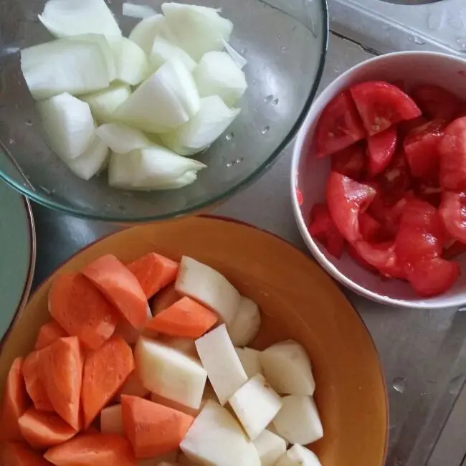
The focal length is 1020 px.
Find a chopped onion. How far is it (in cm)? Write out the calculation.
Position in the image: (151, 169)
Edges: (108, 170), (204, 167)
Size in the image = sqrt((204 - 108)**2 + (170 - 167)**2) = 96 px
True size ~ 4.4 cm
Distance = focal length * true size / size in the image = 1020 * 4.4 / 96 = 46.8 cm
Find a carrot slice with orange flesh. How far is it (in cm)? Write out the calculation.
Position in the image: (64, 378)
Edges: (60, 338), (73, 428)
Size in the image = sqrt((73 - 60)**2 + (428 - 338)**2) = 91 px
True size ~ 4.4 cm
Distance = focal length * true size / size in the image = 1020 * 4.4 / 91 = 49.3 cm
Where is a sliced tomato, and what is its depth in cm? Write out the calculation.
Position in the image: (382, 105)
Edges: (353, 97), (420, 114)
Size in the image = sqrt((420 - 353)**2 + (114 - 97)**2) = 69 px
True size ~ 3.4 cm
Distance = focal length * true size / size in the image = 1020 * 3.4 / 69 = 50.3 cm
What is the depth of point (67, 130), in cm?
45.6
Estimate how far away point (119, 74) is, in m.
0.463
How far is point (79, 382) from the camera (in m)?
0.505
